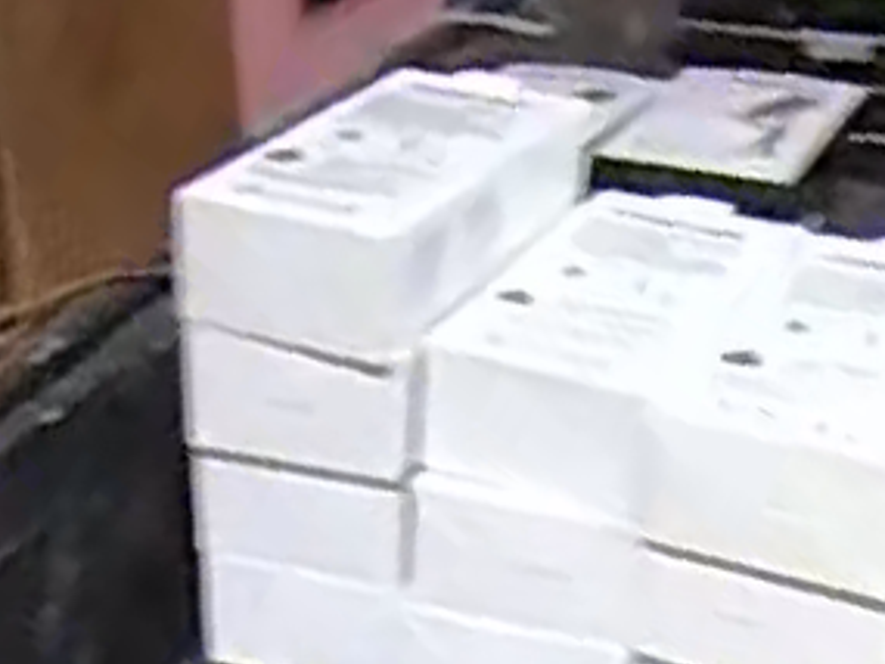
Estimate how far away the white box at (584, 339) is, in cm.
57.8
